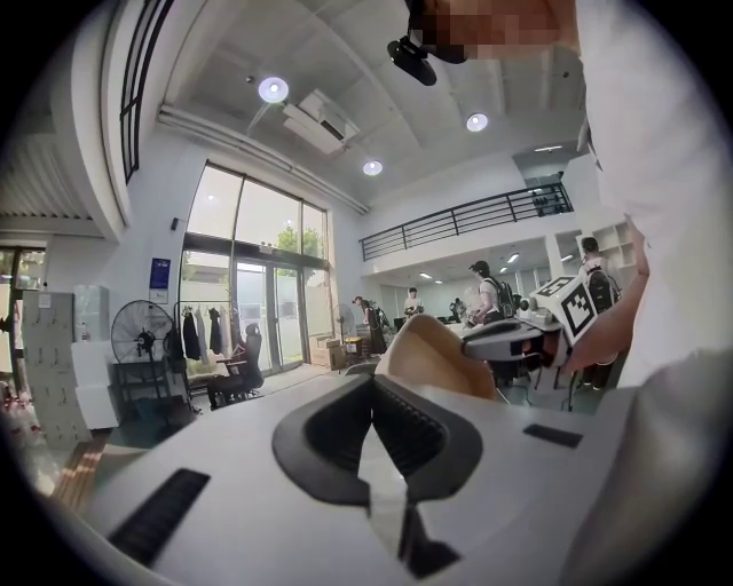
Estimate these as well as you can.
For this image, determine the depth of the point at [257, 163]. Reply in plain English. Along the camera's viewing axis, the point at [257, 163] is 3.02 m out.
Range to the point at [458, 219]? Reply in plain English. The point at [458, 219] sits 4.15 m from the camera.
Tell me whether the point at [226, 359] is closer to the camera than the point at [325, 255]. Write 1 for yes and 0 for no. 1
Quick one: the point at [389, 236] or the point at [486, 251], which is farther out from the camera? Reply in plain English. Between the point at [486, 251] and the point at [389, 236], the greater distance from the camera belongs to the point at [389, 236].
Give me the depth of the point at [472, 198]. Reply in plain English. The distance from the camera to the point at [472, 198] is 3.92 m.
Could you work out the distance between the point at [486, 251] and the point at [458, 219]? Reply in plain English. The direct distance between the point at [486, 251] and the point at [458, 219] works out to 1.12 m.
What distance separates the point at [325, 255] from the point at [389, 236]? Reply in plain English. Between the point at [325, 255] and the point at [389, 236], the distance is 2.03 m.
